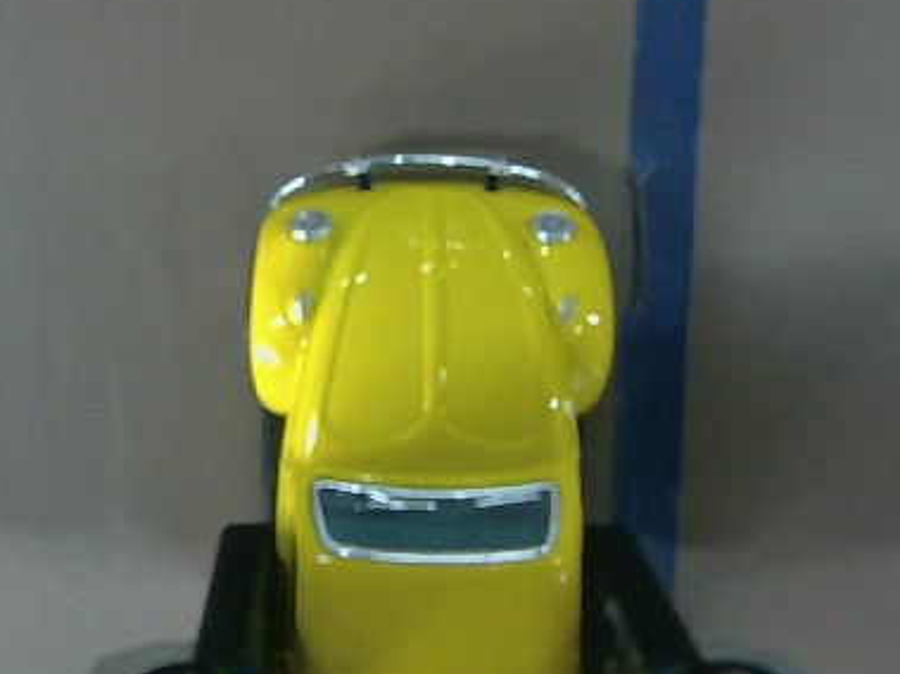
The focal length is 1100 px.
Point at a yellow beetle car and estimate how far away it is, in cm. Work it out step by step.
Position in the image: (431, 309)
Opposite edges: (281, 458), (578, 458)
Apparent size = 578 - 281 = 297 px
Physical size ≈ 3.6 cm
Depth = focal length × physical size / apparent size = 1100 × 3.6 / 297 = 13.3 cm
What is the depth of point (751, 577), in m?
0.166
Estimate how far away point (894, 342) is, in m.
0.161
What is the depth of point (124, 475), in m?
0.166
